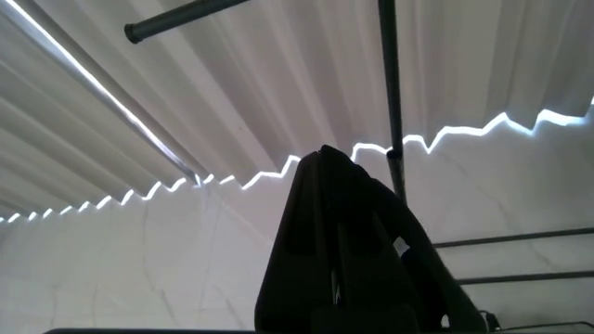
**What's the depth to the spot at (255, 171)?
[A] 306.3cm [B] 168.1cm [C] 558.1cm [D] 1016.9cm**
B

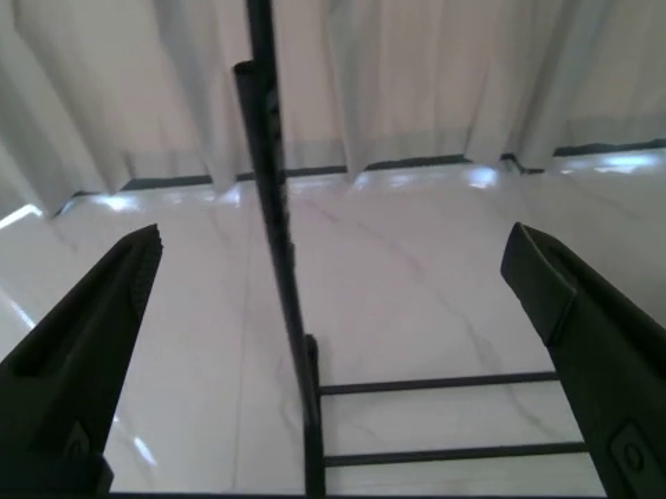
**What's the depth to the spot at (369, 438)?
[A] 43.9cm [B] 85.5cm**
B

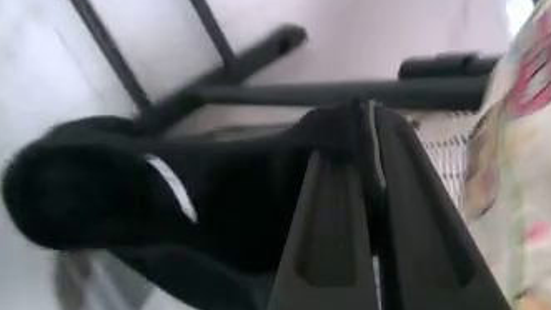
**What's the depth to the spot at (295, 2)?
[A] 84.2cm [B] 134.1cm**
A

